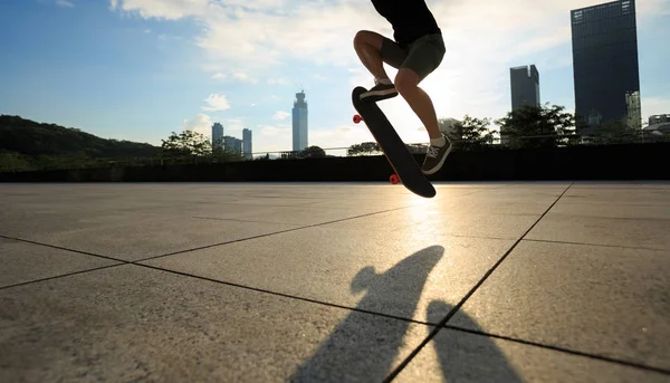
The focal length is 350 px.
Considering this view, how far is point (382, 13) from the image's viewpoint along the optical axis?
3.50 meters

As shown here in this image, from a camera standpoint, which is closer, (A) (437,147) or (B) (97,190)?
(A) (437,147)

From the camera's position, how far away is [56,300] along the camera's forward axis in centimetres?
134

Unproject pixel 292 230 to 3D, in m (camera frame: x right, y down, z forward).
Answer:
(-0.36, 0.33, 2.96)

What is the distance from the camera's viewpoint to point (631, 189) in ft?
24.4

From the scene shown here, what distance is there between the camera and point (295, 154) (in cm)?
1972

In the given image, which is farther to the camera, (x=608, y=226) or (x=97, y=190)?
(x=97, y=190)

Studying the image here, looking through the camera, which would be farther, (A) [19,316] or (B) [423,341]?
(A) [19,316]

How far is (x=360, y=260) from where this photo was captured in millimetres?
1931

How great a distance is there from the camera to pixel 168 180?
79.0 ft

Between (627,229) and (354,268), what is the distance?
7.28 ft

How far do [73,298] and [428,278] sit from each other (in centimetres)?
144

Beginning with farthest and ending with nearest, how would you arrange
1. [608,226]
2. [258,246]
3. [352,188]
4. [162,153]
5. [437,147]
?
[162,153], [352,188], [437,147], [608,226], [258,246]

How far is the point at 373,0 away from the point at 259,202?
363 cm

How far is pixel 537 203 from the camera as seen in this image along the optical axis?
4.78 meters

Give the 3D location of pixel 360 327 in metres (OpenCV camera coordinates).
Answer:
(0.08, 0.41, 1.07)

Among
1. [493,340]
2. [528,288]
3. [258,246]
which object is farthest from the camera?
[258,246]

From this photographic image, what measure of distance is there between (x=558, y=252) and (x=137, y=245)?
266 cm

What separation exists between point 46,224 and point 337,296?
368 cm

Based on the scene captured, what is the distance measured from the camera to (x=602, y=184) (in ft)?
30.9

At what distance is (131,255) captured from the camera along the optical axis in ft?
7.03

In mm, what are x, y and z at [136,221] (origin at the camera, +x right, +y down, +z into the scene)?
(-2085, 317, 3701)

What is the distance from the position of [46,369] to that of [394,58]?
3617mm
